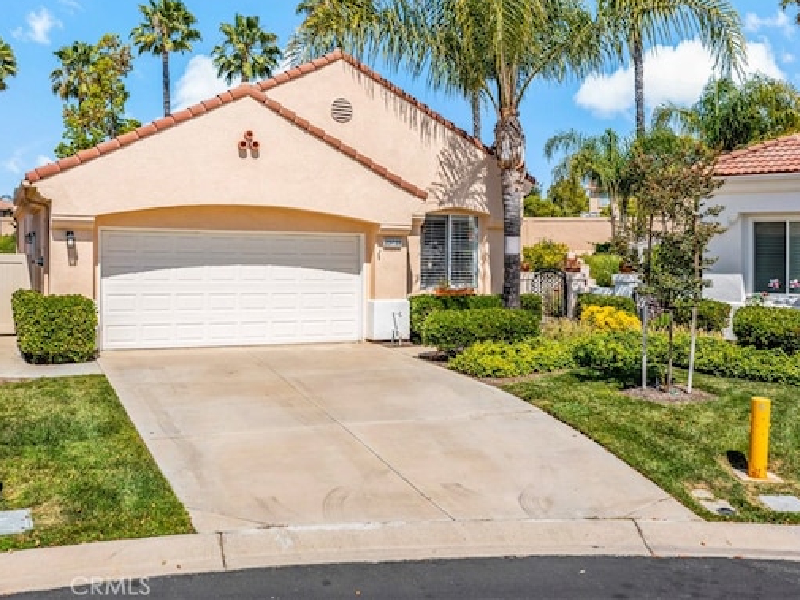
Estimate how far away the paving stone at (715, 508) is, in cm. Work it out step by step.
Edges: (701, 506), (734, 508)
Physical span ≈ 29.7 cm
Span in the image = sqrt((734 - 701)^2 + (508 - 506)^2) = 33 px
Focal length ≈ 810 px
Depth = focal length * physical span / span in the image = 810 * 29.7 / 33 = 729.0 cm
